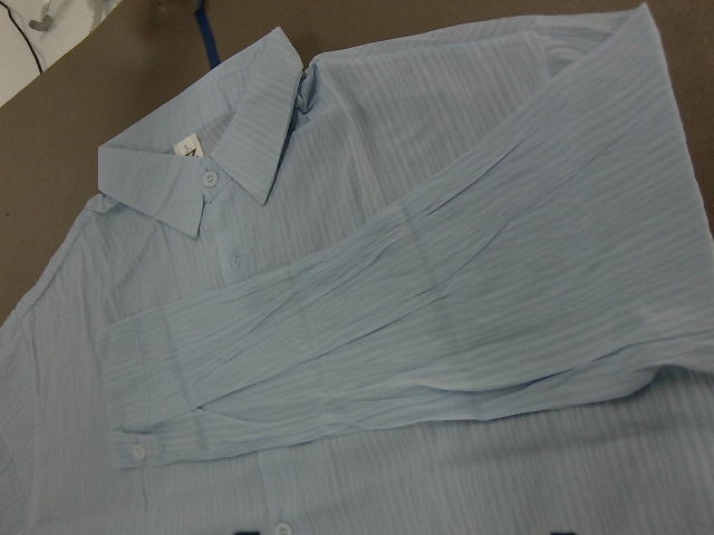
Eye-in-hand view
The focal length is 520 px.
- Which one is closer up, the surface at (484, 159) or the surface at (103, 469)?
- the surface at (484, 159)
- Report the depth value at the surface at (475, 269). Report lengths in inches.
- around 11.9 inches
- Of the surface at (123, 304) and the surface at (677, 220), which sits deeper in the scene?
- the surface at (123, 304)
